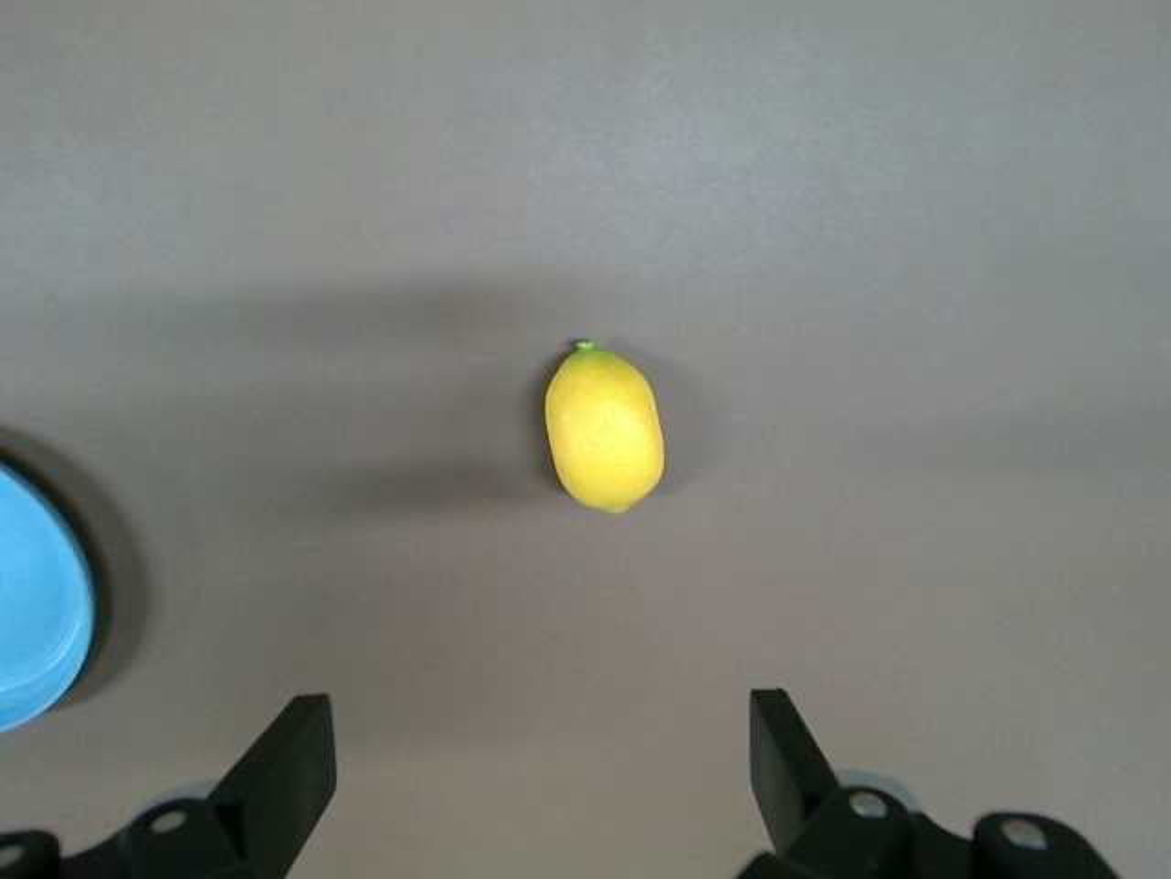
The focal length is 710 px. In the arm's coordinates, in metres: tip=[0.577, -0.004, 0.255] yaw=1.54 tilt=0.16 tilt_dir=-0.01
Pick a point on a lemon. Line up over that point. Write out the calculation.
Lemon: pixel (599, 401)
Where the gripper would land: (562, 449)
Error right in the picture ≈ 0.018 m
Error up in the picture ≈ 0.026 m
Picture right, in the arm's axes = (cos(yaw), sin(yaw)) = (cos(1.54), sin(1.54)) = (0.031, 1.000)
Picture up, in the arm's axes = (-sin(yaw), cos(yaw)) = (-1.000, 0.031)
Move = error right · picture right + error up · picture up = 0.018 · (0.031, 1.000) + 0.026 · (-1.000, 0.031) = (-0.025, 0.019) m
Target = tip + move = (0.577, -0.004) + (-0.025, 0.019) = (0.552, 0.015) m
Distance to move = √((-0.025)² + 0.019²) = 0.031 m
Already lined up (within 0.02 m)? 0.031 ≥ 0.02, so no
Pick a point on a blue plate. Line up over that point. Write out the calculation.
Blue plate: pixel (46, 585)
Where the gripper would land: (562, 449)
Error right in the picture ≈ -0.313 m
Error up in the picture ≈ -0.091 m
Picture right, in the arm's axes = (cos(yaw), sin(yaw)) = (cos(1.54), sin(1.54)) = (0.031, 1.000)
Picture up, in the arm's axes = (-sin(yaw), cos(yaw)) = (-1.000, 0.031)
Move = error right · picture right + error up · picture up = -0.313 · (0.031, 1.000) + (-0.091) · (-1.000, 0.031) = (0.081, -0.316) m
Target = tip + move = (0.577, -0.004) + (0.081, -0.316) = (0.658, -0.320) m
Distance to move = √(0.081² + (-0.316)²) = 0.326 m
Already lined up (within 0.02 m)? 0.326 ≥ 0.02, so no
